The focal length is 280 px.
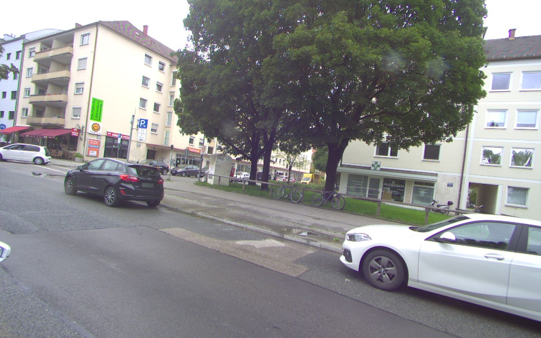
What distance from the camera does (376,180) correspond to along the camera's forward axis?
1050 inches

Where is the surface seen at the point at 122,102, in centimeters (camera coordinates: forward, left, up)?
(3356, 1804, 864)

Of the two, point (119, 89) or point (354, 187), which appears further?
point (119, 89)

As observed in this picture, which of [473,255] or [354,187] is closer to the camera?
[473,255]

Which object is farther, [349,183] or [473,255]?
[349,183]

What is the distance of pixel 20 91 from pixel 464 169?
5575 centimetres

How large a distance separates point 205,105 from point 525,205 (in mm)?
24971

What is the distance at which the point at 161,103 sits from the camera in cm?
3827

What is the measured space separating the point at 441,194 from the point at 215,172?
63.4ft

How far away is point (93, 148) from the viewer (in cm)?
3111

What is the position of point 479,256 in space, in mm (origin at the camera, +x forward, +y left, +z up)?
(3945, -2947, -1091)

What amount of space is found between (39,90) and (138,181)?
41.8 metres

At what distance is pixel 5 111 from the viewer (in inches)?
1658

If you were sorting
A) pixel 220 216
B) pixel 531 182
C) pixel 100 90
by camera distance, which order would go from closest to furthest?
1. pixel 220 216
2. pixel 531 182
3. pixel 100 90

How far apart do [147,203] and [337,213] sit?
310 inches

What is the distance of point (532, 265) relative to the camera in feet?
12.0

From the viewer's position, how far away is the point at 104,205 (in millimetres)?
8666

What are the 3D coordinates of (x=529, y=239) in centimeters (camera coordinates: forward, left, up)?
(378, -349, -82)

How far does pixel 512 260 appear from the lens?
3777mm

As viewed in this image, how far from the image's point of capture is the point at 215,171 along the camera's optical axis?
61.4 ft

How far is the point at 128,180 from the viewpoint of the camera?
847 centimetres

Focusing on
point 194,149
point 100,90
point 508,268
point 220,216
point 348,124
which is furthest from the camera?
point 194,149

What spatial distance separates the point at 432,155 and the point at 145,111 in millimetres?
33515
